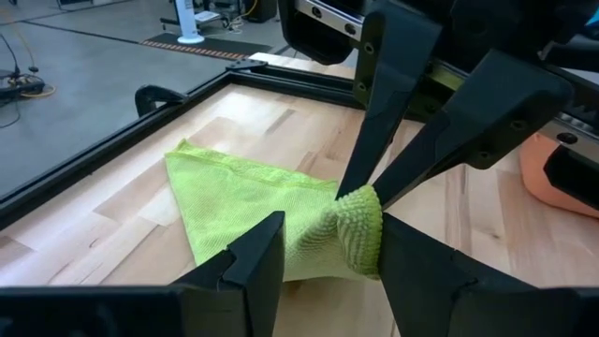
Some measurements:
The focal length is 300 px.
closer to viewer the spot at [286, 135] vs the spot at [539, 242]:
spot at [539, 242]
closer to viewer the spot at [64, 255] vs the spot at [554, 36]:
spot at [554, 36]
closer to viewer the spot at [333, 258] vs the spot at [42, 118]:
spot at [333, 258]
lens-to-spot at [328, 266] distance (centimetres):
13.3
measured distance the spot at [554, 36] to the spot at [64, 255] (centimetres):
35.4
measured distance the spot at [328, 266] to the spot at [286, 135] (centimetres):
31.2
